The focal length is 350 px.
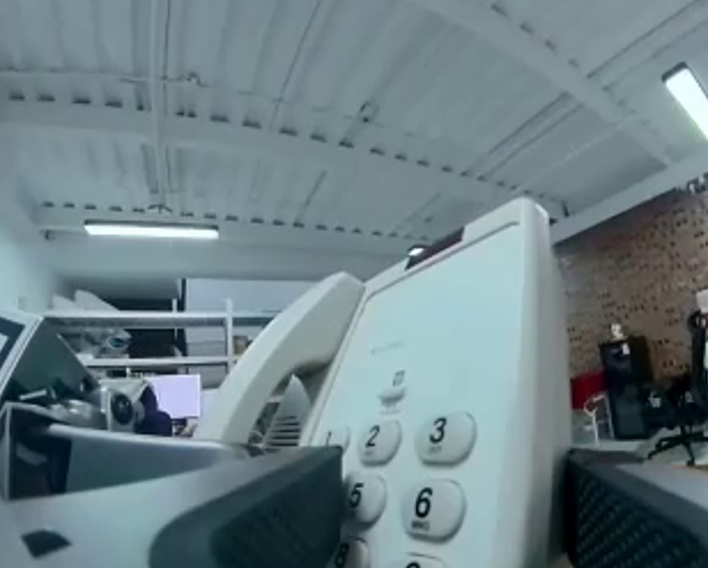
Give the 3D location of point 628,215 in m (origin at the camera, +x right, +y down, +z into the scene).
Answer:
(2.959, -0.783, 2.953)

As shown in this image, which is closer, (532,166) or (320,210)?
(532,166)

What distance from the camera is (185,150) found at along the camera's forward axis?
8.738 ft

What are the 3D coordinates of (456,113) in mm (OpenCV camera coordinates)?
(708, -1278, 2329)

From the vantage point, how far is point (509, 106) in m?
2.22

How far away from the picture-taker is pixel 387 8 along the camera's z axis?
1540mm

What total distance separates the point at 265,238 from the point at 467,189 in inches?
91.04

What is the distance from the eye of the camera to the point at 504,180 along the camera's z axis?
323.4 centimetres

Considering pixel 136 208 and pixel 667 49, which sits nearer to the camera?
pixel 667 49

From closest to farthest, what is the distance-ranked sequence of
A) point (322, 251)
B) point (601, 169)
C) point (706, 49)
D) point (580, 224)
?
point (706, 49) < point (601, 169) < point (580, 224) < point (322, 251)

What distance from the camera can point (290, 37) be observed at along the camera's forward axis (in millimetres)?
1735

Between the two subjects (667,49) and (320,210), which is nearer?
(667,49)

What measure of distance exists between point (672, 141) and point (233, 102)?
3901 mm

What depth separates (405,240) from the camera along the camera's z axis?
4695mm

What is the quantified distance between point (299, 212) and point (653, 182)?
3.85 metres

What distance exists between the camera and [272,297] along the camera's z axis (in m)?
5.92

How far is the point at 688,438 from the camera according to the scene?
1.72 meters

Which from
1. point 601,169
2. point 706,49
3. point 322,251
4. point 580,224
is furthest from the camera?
point 322,251

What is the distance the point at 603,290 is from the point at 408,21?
340.6 centimetres

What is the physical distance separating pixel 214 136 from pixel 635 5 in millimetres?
2830

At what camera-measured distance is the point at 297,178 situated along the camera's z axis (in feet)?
10.34

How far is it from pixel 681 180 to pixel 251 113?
3926mm

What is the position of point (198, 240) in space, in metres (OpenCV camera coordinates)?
(-1.805, -0.491, 4.041)
